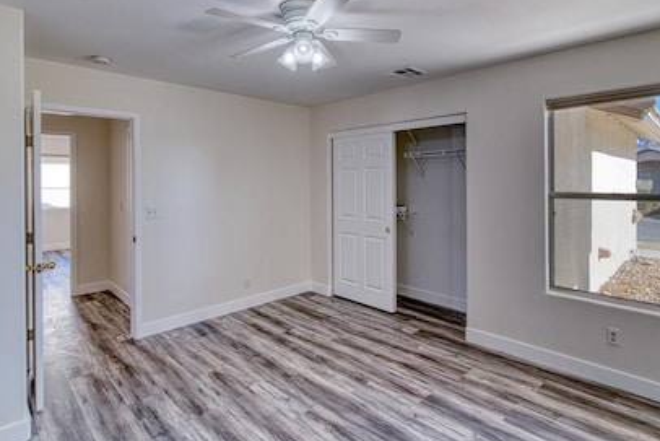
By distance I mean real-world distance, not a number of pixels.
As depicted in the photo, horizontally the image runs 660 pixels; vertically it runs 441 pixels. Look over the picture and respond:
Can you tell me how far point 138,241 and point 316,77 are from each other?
2313mm

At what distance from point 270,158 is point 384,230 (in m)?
1.64

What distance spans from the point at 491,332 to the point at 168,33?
3.50 m

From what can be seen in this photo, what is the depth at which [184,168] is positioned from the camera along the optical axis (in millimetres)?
4022

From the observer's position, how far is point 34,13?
2152 mm

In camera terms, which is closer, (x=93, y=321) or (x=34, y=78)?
(x=34, y=78)

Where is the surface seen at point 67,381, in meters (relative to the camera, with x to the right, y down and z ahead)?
(-1.98, 1.18, 3.05)

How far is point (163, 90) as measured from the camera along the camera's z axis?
377 centimetres

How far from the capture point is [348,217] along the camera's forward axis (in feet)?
16.1

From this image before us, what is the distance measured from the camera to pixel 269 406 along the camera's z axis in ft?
9.03

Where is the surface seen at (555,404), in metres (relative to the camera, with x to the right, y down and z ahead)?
(1.48, 1.19, 2.75)

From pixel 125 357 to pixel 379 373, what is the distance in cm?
214

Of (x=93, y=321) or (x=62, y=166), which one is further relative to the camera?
(x=62, y=166)

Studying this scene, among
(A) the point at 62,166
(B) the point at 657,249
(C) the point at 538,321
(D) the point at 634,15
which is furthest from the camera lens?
(A) the point at 62,166

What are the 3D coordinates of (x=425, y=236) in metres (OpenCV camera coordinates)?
(1.16, 0.16, 4.88)

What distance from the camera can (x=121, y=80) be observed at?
3.48 metres

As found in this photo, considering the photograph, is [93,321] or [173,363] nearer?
[173,363]

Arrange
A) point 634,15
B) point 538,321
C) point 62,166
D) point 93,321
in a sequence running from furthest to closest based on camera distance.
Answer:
point 62,166
point 93,321
point 538,321
point 634,15

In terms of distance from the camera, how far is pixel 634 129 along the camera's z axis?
9.09 ft

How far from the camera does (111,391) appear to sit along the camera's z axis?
9.57 feet

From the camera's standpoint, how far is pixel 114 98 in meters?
3.47

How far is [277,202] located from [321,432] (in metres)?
2.92

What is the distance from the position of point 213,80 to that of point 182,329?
2.50 meters
